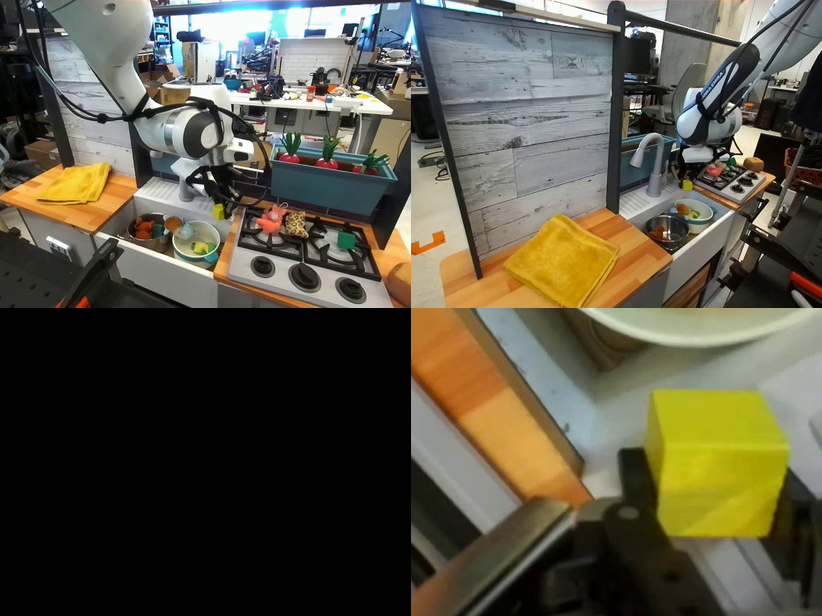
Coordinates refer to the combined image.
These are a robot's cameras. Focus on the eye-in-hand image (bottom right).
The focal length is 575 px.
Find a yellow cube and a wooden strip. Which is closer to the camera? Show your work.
Yellow cube: pixel (718, 467), depth ≈ 13.9 cm
Wooden strip: pixel (483, 396), depth ≈ 16.5 cm
Compare the depths: 13.9 < 16.5
Closer: yellow cube
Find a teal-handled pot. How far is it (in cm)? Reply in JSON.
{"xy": [705, 337], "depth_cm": 18.1}
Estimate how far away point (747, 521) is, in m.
0.147
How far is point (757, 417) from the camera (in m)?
0.148
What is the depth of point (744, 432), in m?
0.142
